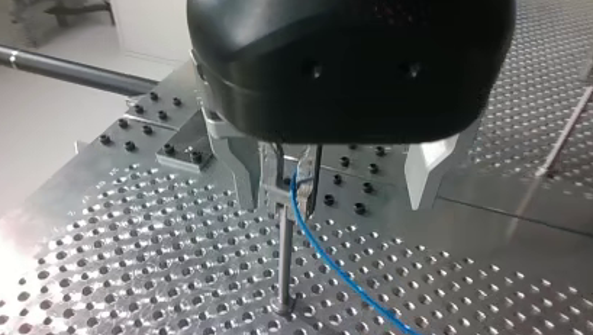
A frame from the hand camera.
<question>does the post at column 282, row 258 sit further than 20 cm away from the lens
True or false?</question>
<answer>true</answer>
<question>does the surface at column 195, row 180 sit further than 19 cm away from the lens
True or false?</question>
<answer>true</answer>
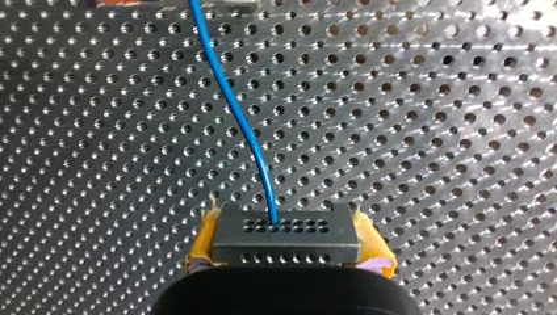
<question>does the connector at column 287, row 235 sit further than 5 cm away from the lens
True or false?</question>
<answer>true</answer>
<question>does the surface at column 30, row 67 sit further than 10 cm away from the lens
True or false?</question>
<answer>true</answer>
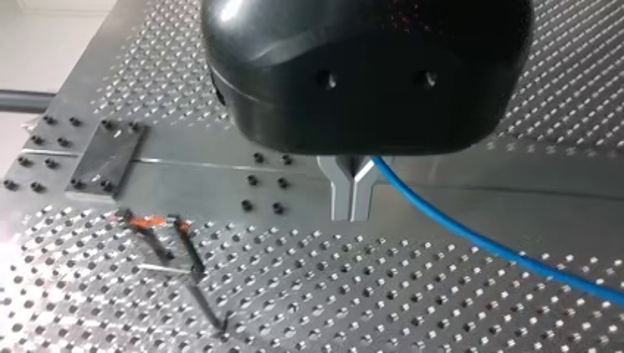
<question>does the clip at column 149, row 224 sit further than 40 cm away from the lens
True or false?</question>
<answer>false</answer>
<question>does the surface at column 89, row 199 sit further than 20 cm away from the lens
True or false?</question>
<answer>true</answer>
